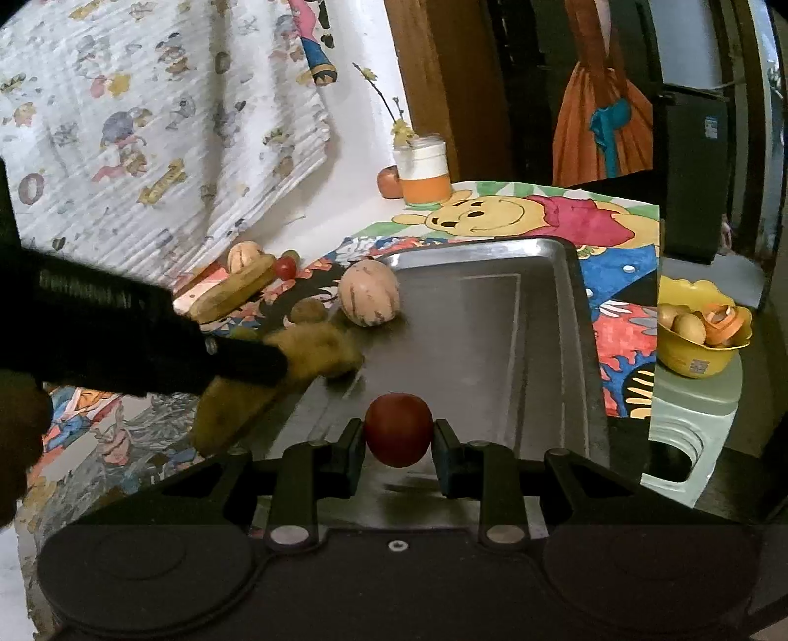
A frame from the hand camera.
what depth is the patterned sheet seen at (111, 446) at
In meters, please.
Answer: around 0.224 m
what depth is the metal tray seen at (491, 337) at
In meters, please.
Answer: around 0.248 m
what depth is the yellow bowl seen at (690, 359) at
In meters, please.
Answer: around 0.434 m
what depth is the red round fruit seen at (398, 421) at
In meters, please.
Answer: around 0.130 m
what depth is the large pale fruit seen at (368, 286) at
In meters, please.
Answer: around 0.275 m
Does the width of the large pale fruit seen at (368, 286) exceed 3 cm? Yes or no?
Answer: yes
